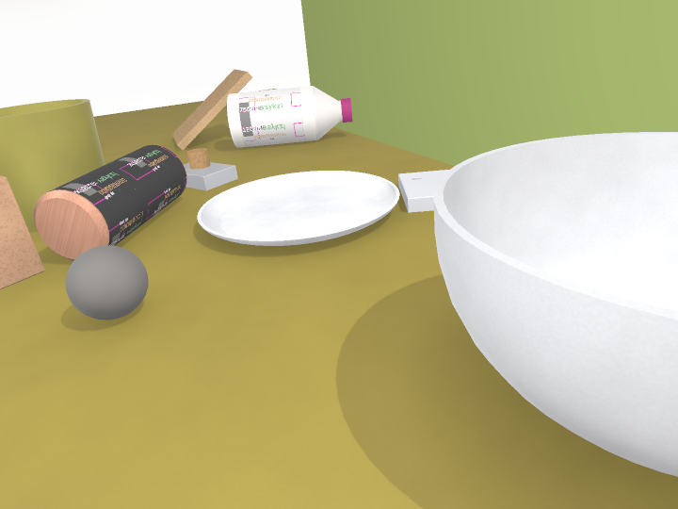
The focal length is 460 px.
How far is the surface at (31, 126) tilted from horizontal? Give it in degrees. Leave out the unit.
86
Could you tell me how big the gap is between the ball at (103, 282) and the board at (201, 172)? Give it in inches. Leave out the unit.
7.9
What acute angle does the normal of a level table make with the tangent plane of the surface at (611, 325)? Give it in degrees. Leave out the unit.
1
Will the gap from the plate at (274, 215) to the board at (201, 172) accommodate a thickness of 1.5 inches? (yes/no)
yes
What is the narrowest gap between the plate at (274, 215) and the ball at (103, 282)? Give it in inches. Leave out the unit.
2.5
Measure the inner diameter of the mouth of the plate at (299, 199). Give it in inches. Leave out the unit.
6.0
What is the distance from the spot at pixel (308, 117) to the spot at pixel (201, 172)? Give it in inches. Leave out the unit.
6.9
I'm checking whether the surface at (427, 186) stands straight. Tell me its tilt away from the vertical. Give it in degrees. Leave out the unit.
90
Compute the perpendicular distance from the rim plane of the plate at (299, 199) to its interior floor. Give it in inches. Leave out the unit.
0.4
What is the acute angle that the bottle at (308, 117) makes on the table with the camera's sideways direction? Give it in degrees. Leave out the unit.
1
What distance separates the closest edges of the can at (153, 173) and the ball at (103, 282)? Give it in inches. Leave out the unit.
2.2
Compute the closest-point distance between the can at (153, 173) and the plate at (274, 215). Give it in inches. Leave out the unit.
1.4
